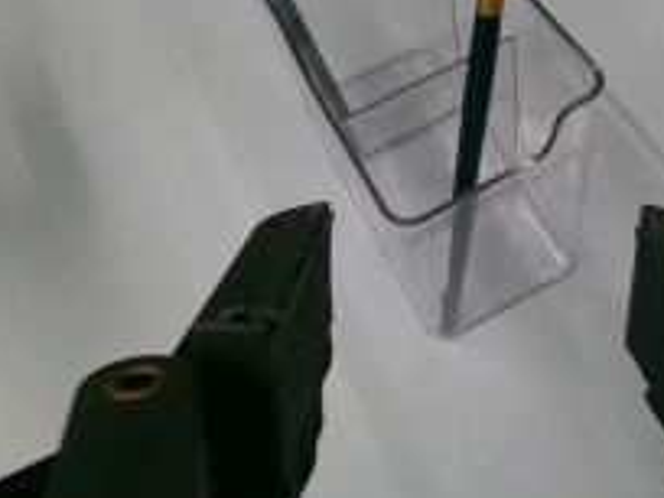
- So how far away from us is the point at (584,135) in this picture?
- 170 mm
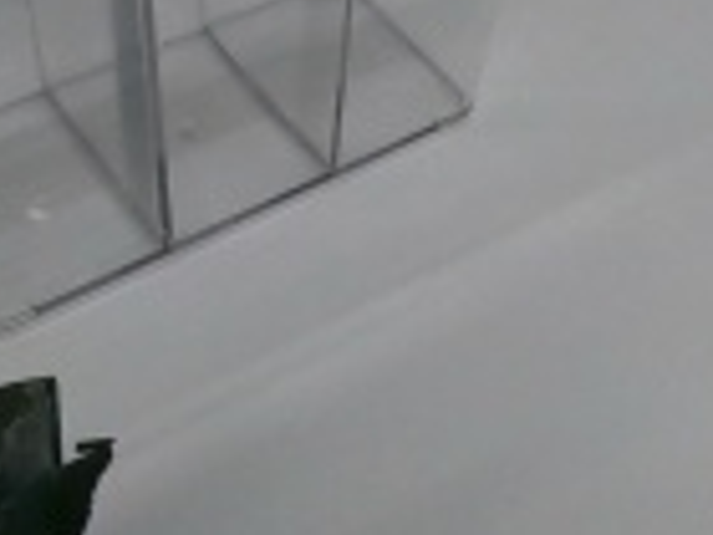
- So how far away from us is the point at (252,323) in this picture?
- 221 mm
